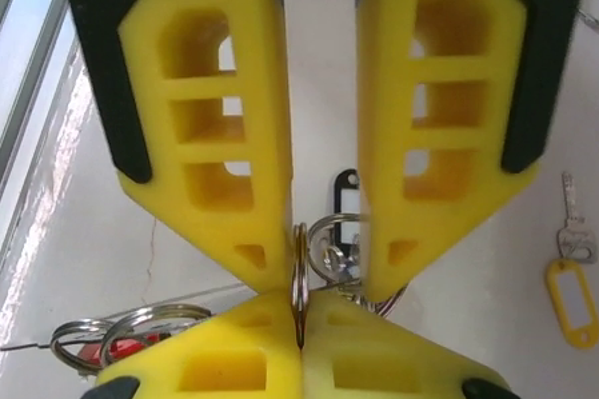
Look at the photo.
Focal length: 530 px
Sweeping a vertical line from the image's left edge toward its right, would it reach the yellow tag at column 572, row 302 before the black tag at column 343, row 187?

no

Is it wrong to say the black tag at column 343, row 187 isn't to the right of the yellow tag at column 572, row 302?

no

